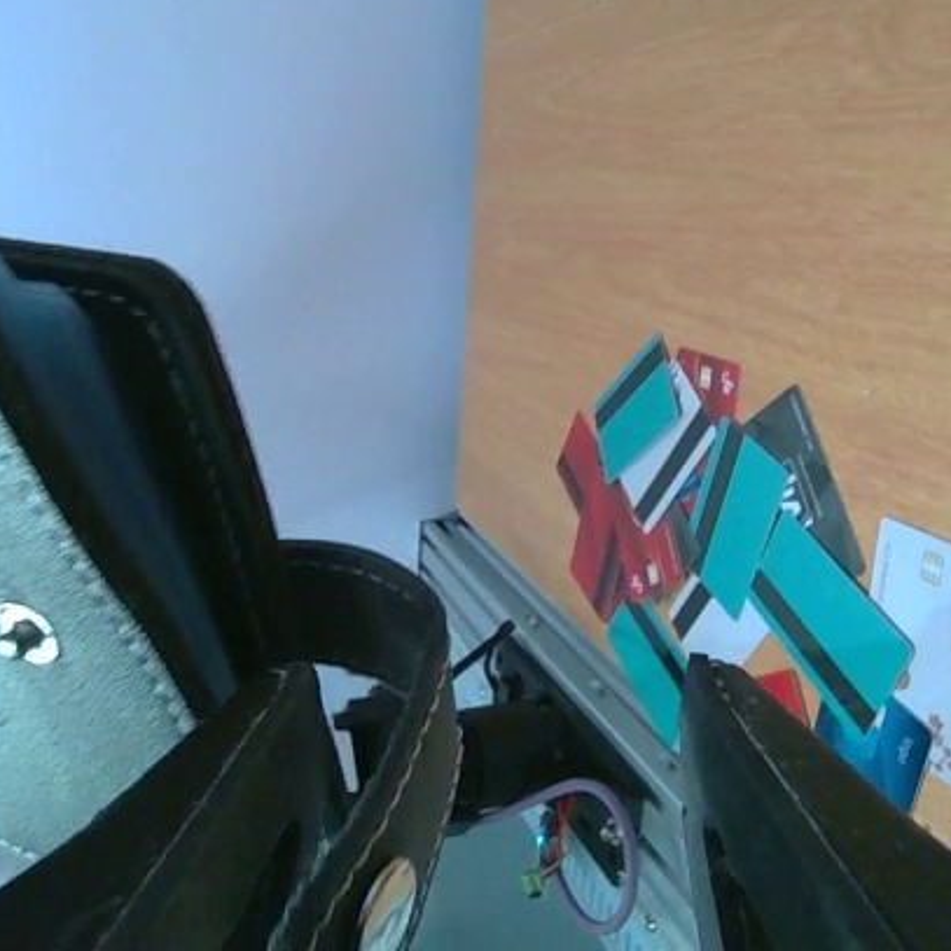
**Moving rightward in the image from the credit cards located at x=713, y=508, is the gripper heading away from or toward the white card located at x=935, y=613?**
toward

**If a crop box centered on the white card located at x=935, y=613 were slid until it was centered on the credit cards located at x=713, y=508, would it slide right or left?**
left

